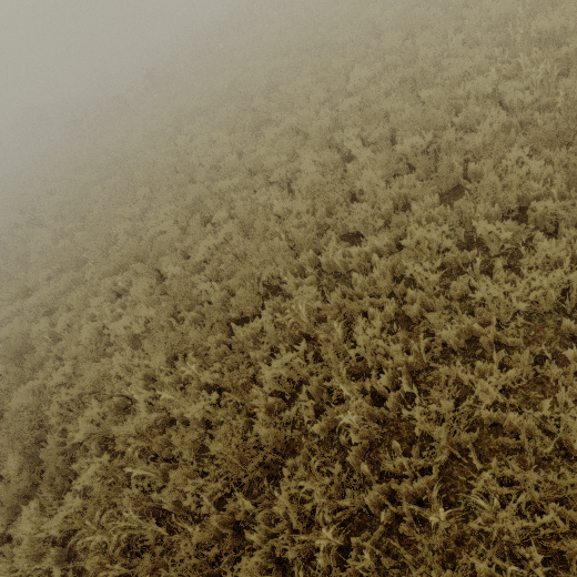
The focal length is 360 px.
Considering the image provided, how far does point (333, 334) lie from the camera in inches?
177

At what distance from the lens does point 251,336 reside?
570 centimetres

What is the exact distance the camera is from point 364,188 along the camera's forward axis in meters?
6.23

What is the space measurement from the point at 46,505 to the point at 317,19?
819 inches

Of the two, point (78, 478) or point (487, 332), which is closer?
point (487, 332)

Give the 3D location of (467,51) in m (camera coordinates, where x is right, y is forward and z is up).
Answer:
(4.07, 7.92, 5.39)

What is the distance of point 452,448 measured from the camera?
10.8 ft

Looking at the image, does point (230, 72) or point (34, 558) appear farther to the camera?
point (230, 72)

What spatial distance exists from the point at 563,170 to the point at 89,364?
8.21m

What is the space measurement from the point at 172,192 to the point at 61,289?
4.04m

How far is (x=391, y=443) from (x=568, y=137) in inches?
197

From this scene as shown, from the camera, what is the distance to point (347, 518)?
3665mm

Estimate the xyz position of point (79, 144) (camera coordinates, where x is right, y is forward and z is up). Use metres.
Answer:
(-15.08, 25.27, 10.39)

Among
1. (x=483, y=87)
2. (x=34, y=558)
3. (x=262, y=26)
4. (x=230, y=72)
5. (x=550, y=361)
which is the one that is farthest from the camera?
(x=262, y=26)

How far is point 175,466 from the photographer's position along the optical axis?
4952 millimetres

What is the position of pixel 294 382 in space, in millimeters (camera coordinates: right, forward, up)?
(85, 4978, -1297)

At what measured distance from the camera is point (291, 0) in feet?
75.6

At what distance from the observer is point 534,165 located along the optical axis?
485 cm

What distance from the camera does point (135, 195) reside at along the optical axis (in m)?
12.1

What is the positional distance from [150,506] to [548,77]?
8811 mm

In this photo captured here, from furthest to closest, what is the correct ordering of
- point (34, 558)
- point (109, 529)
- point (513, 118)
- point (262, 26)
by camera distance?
point (262, 26)
point (513, 118)
point (34, 558)
point (109, 529)

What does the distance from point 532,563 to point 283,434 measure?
2.54 metres

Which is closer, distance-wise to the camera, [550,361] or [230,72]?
[550,361]
